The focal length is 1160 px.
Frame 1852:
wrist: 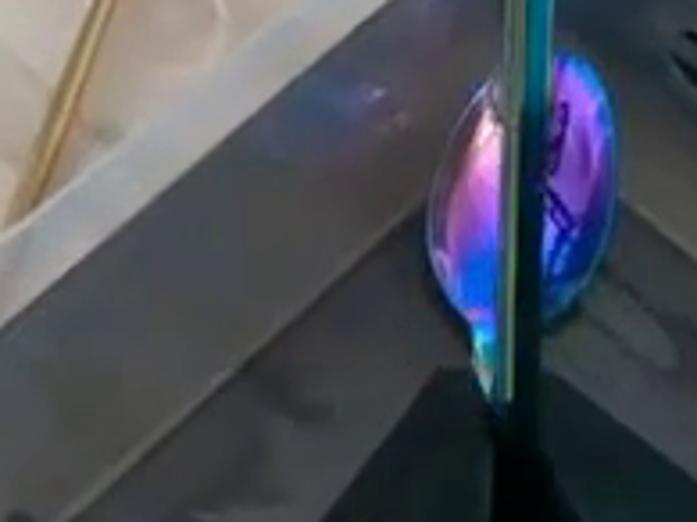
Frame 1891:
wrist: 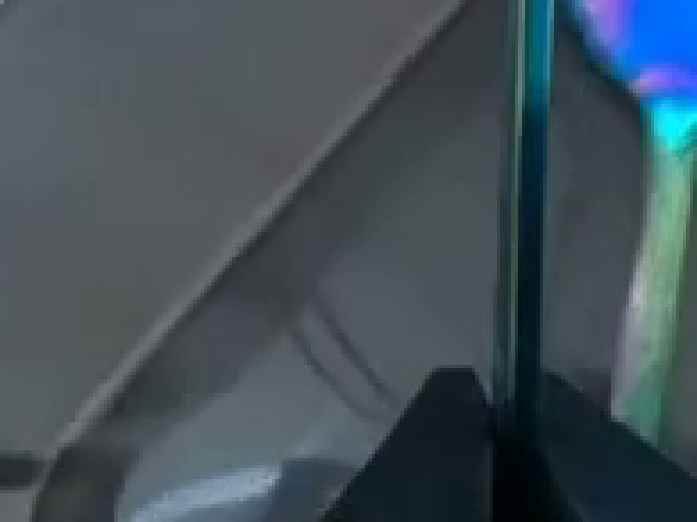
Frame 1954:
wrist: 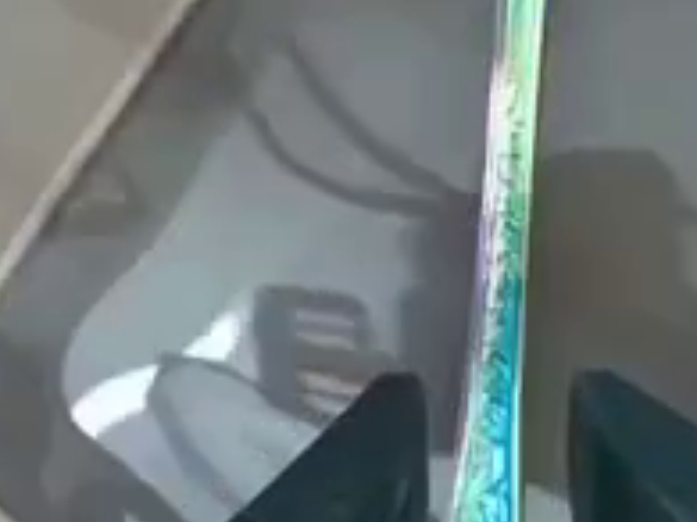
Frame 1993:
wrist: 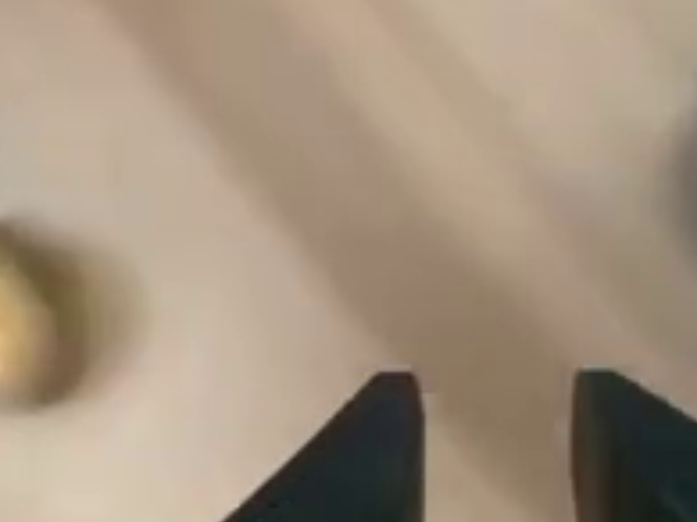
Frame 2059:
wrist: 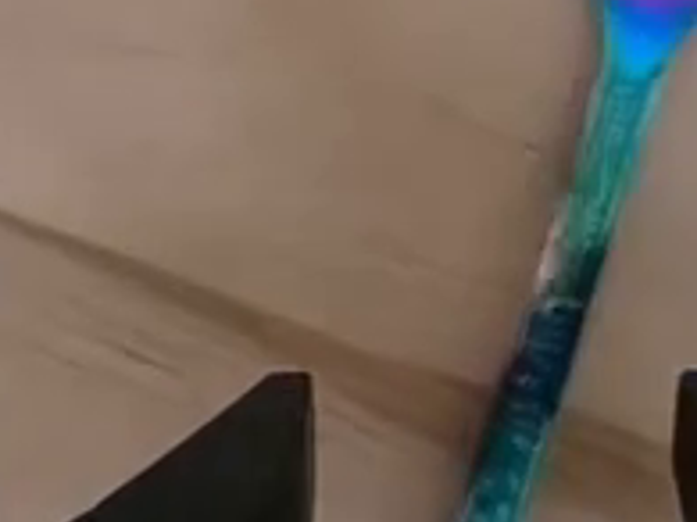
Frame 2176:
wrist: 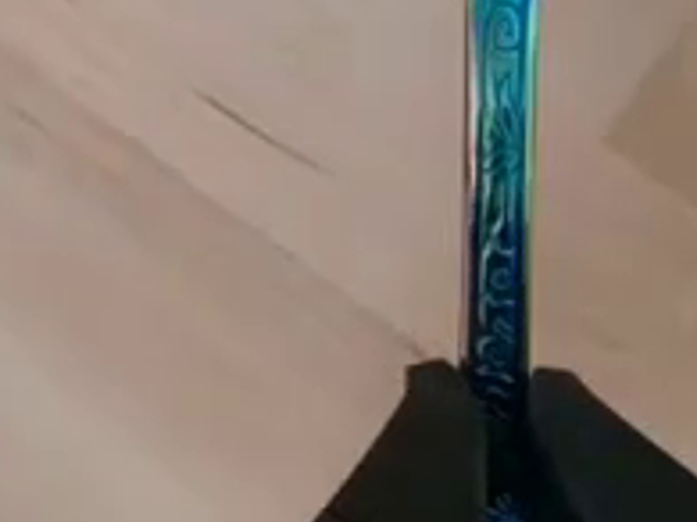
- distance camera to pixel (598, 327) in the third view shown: 0.175 m
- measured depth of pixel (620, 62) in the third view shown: 0.173 m
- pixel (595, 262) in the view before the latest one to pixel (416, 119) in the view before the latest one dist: 0.022 m
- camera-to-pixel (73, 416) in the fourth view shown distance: 0.252 m
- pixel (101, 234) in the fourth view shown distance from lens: 0.255 m
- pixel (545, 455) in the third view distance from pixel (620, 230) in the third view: 0.036 m
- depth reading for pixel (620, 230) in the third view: 0.174 m
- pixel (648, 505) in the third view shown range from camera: 0.088 m
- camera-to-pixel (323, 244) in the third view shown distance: 0.184 m
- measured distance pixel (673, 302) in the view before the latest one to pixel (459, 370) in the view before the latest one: 0.022 m
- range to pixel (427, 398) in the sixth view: 0.099 m
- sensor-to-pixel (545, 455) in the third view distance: 0.177 m
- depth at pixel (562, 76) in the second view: 0.180 m
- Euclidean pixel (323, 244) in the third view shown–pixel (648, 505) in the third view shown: 0.102 m
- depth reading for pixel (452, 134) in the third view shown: 0.179 m
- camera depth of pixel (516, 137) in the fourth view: 0.249 m
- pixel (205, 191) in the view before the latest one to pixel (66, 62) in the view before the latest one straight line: 0.019 m
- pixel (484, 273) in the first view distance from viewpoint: 0.265 m
